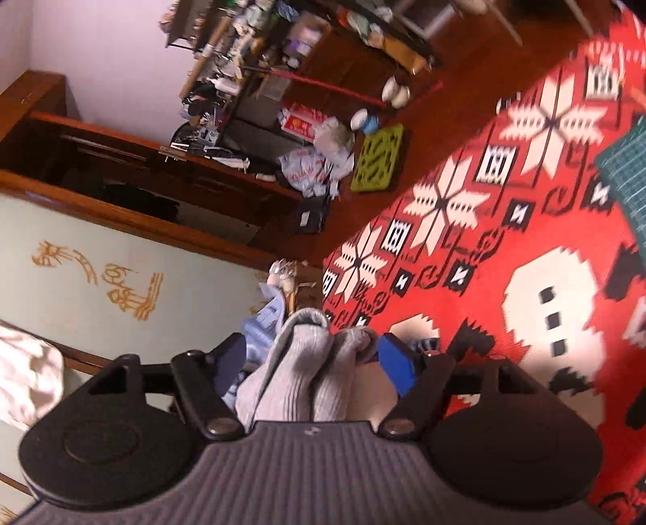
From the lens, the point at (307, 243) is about 70 inches away.
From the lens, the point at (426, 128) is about 41 inches away.
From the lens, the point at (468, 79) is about 34 inches away.
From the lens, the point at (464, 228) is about 8 inches away.
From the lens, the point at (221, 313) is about 56 inches away.
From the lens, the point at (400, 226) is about 10 inches away.
